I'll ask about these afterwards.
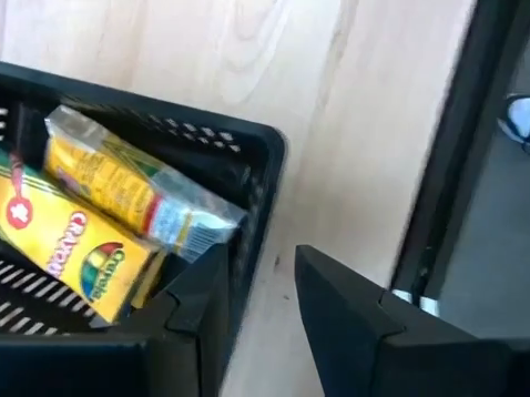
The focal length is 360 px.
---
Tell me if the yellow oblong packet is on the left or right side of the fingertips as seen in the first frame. left
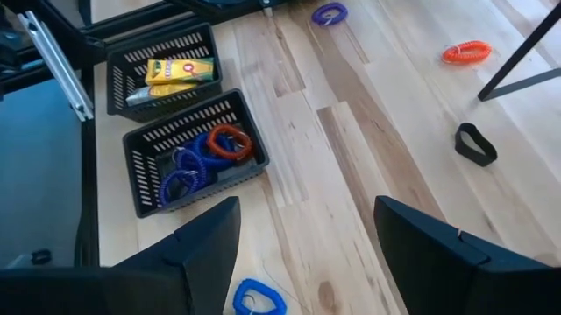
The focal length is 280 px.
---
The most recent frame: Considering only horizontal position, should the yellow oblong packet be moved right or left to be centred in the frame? right
